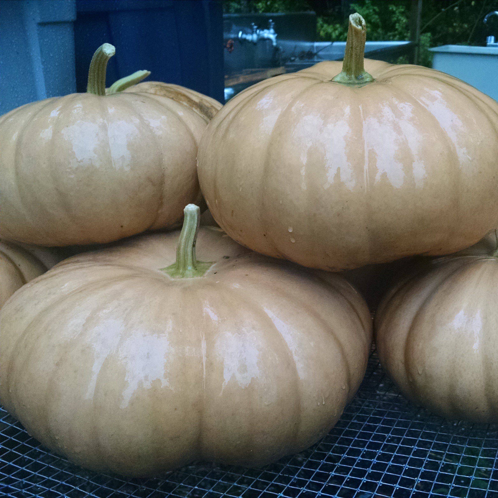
the tan pumpkin at (x=167, y=92) minus the spot at (x=237, y=152) depth (inches): 6.9
the pumpkin stem at (x=188, y=248) depth (from camera) (inches): 27.4
direct distance the pumpkin stem at (x=188, y=248)–the tan pumpkin at (x=167, y=92) (inches): 8.4
distance between the spot at (x=237, y=152) and the spot at (x=496, y=147) (inches): 7.9
depth difference (the spot at (x=98, y=82) farther than the spot at (x=496, y=147)) (inches): 3.9
the spot at (x=107, y=130) depth from viewpoint (inches): 27.6
distance from the spot at (x=107, y=130) to the spot at (x=98, y=82) (inches): 2.7
